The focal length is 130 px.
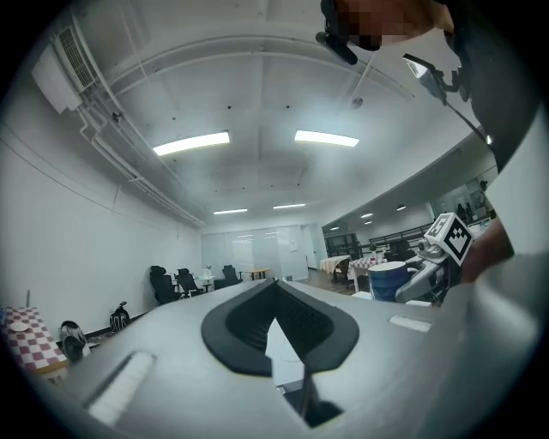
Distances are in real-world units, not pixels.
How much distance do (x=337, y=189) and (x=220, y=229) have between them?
17.005 ft

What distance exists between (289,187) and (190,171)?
3705 mm

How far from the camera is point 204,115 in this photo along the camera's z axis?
1.914m

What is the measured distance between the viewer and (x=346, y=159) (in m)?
3.635

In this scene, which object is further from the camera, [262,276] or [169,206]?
[262,276]

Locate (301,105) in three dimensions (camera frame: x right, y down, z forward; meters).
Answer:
(0.532, -2.211, 2.038)

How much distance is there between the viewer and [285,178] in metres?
4.648

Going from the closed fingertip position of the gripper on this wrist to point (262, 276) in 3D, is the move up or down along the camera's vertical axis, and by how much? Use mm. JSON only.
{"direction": "down", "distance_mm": 2223}

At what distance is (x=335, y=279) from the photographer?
3.968 meters

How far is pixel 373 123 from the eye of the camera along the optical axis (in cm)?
222.5

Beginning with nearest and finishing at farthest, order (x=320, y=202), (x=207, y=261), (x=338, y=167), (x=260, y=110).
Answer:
(x=260, y=110)
(x=338, y=167)
(x=207, y=261)
(x=320, y=202)

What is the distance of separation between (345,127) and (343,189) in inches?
88.95

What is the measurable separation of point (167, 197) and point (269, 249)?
4.212m

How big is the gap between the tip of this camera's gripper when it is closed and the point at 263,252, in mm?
5567

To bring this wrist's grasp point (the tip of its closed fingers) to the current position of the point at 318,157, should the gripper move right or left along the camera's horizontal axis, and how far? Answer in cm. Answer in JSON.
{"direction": "right", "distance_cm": 134.6}

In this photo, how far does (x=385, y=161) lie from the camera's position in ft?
7.844

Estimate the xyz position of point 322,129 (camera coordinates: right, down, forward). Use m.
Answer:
(1.145, -2.109, 2.658)

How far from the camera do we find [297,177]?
4.682 metres

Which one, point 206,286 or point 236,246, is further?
point 236,246

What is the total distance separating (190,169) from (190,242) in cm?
284.4

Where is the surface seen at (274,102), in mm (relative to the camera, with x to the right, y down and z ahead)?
(-5, -2153, 1945)

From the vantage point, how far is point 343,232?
20.304ft

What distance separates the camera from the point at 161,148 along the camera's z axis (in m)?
1.467

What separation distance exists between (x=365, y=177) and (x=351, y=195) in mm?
899

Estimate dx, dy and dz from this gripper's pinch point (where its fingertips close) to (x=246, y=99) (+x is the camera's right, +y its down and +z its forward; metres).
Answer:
(-0.501, -2.169, 1.690)

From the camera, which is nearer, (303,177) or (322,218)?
(303,177)

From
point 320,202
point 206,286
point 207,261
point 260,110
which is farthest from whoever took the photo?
point 320,202
